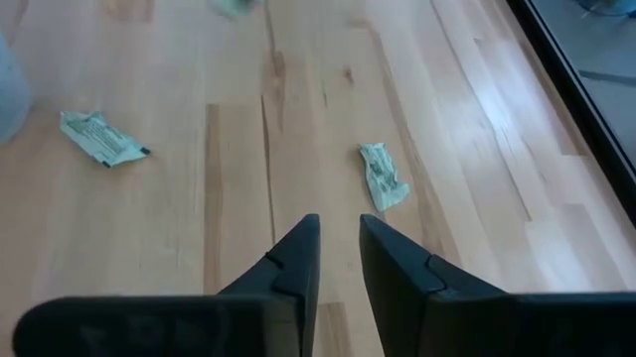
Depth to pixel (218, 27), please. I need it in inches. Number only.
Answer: 11.4
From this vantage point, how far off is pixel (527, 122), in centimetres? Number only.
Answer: 34.5
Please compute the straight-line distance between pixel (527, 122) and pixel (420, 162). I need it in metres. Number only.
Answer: 0.157
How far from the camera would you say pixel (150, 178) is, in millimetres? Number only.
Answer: 213
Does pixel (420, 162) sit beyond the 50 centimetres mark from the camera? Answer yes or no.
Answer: no
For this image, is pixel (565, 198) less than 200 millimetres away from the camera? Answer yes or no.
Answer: no
